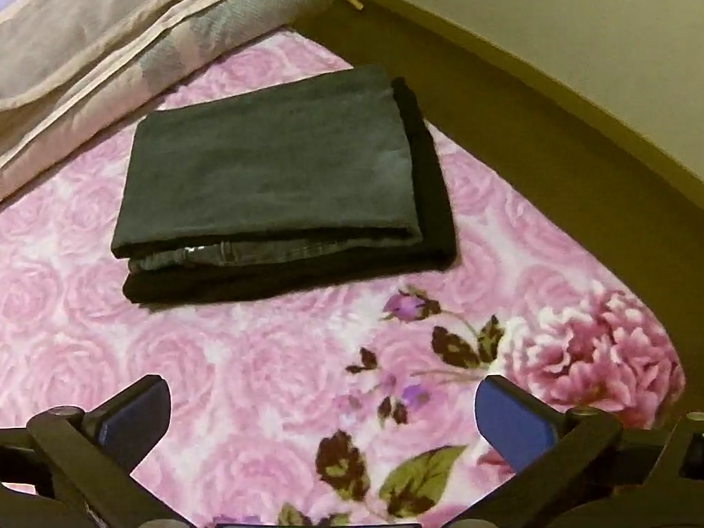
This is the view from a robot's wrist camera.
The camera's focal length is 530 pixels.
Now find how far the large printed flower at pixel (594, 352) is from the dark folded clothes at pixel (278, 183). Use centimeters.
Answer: Approximately 41.0 centimetres.
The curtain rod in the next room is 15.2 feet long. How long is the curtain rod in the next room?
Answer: The curtain rod is 15.2 feet long.
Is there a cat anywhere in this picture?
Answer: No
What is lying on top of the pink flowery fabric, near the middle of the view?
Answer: A stack of dark folded cloth
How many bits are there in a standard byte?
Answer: Eight
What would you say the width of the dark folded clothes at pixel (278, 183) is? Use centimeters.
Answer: Approximately 41.9 centimetres.
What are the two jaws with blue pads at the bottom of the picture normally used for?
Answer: Gripping and picking things up
